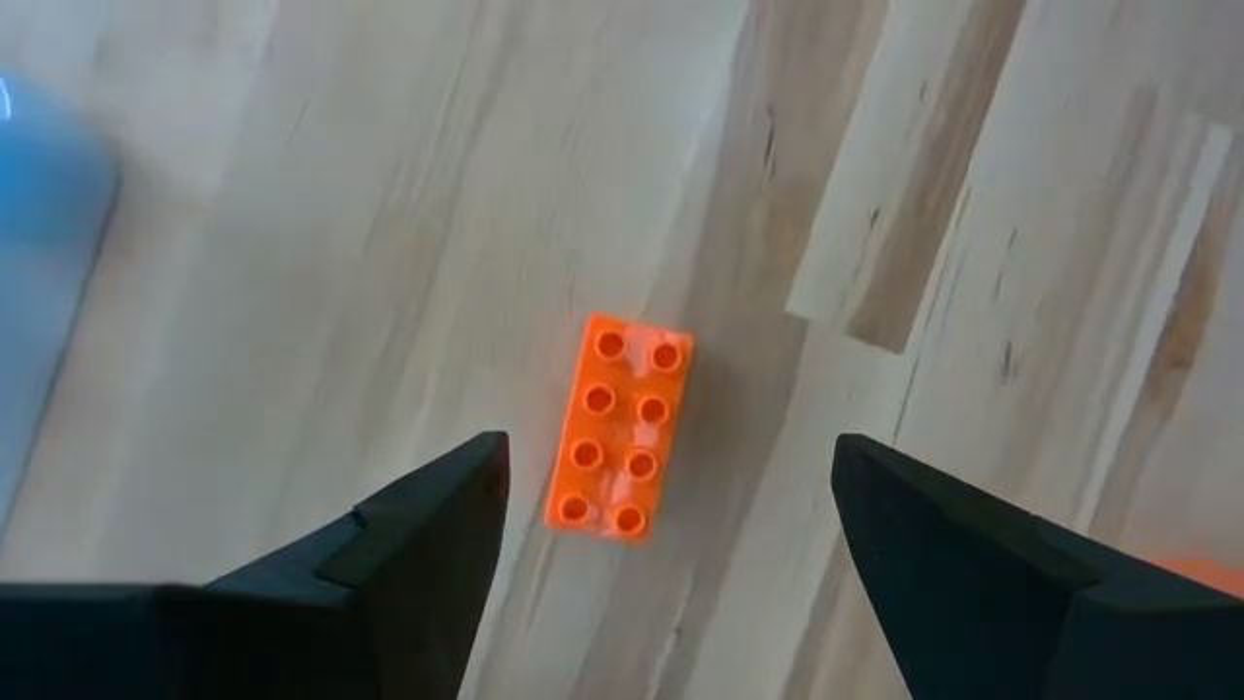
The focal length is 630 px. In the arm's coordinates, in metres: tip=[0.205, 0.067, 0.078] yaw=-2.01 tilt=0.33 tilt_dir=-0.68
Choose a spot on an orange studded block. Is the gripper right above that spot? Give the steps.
Orange studded block: pixel (621, 428)
Going straight down, the gripper lands at: (642, 415)
Gap right in the image: about -0.006 m
Gap up in the image: about -0.004 m
Image right, in the arm's axes = (cos(yaw), sin(yaw)) = (cos(-2.01), sin(-2.01)) = (-0.425, -0.905)
Image up, in the arm's axes = (-sin(yaw), cos(yaw)) = (0.905, -0.425)
Move = gap right * image right + gap up * image up = -0.006 * (-0.425, -0.905) + (-0.004) * (0.905, -0.425) = (-0.001, 0.007) m
New position = tip + move = (0.205, 0.067) + (-0.001, 0.007) = (0.204, 0.074) m
Length of the move = sqrt((-0.001)^2 + 0.007^2) = 0.007 m
Lined up (within 0.02 m)? 0.007 < 0.02, so yes
